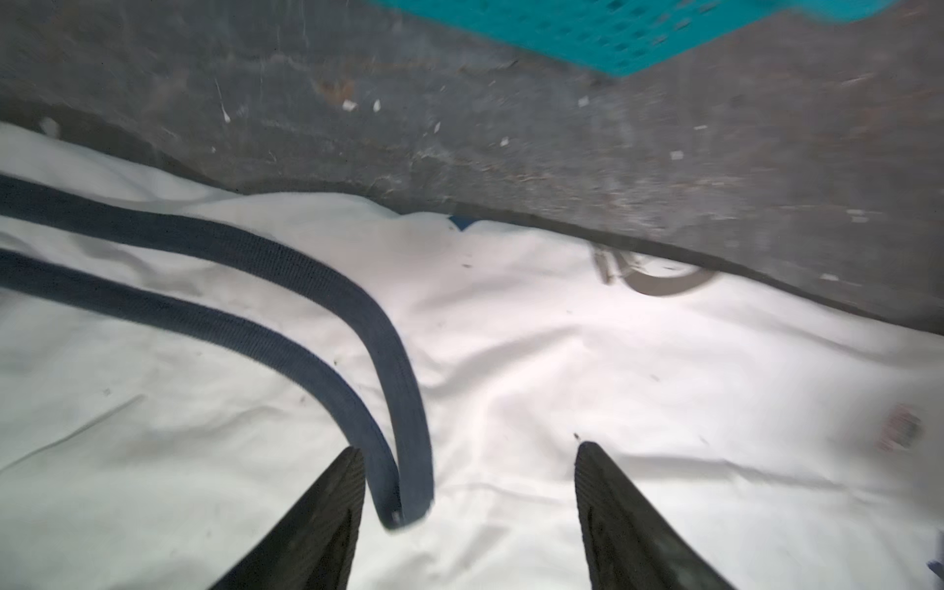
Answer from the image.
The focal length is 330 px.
Operator: How far left or right should I steer the arm to line up with the teal basket at pixel column 611, row 35?
A. 73 mm left
B. 73 mm right
Robot: B.
Operator: Going 200 mm along the direction the fingers point: short of the teal basket at pixel column 611, row 35 still?
A. Yes
B. No
Robot: B.
Operator: Using the camera on my hand, how far up or down is the teal basket at pixel column 611, row 35 from where I point?
A. 118 mm up
B. 118 mm down
Robot: A.
